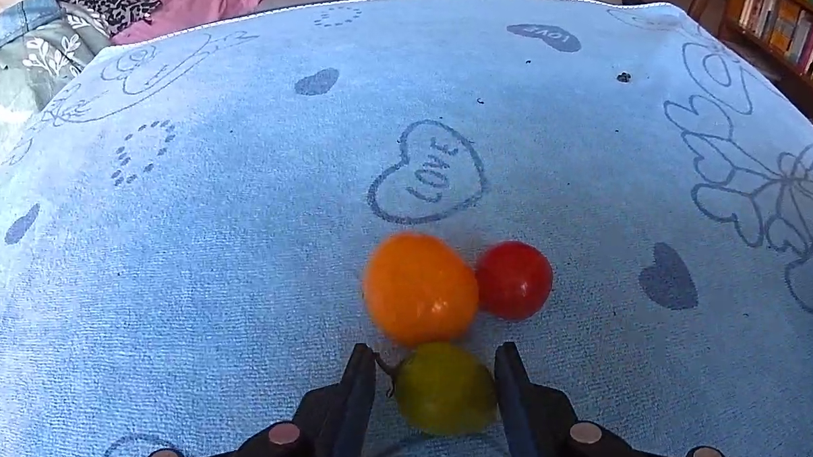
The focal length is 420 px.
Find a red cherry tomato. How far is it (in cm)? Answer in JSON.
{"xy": [512, 270], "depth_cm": 14.1}
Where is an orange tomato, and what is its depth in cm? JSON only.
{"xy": [422, 294], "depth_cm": 12.9}
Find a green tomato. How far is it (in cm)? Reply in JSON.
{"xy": [444, 392], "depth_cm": 11.2}
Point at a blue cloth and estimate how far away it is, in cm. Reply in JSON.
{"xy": [152, 276], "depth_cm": 15.6}
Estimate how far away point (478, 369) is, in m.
0.117
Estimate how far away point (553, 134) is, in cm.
23.2
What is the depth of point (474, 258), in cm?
17.2
